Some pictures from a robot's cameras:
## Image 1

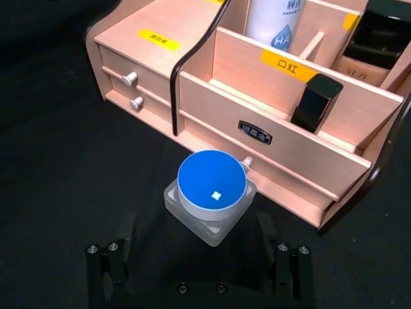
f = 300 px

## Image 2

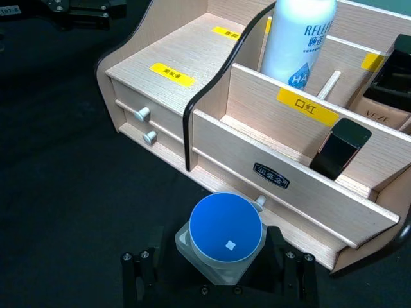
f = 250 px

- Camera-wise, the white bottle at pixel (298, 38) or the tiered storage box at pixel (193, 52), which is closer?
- the white bottle
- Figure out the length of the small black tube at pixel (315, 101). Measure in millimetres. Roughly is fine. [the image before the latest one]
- 40 mm
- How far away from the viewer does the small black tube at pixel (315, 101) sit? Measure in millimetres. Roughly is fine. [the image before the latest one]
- 195 mm
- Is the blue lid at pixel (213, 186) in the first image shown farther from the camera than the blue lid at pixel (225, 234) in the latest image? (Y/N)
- Y
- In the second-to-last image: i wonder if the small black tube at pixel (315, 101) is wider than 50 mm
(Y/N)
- N
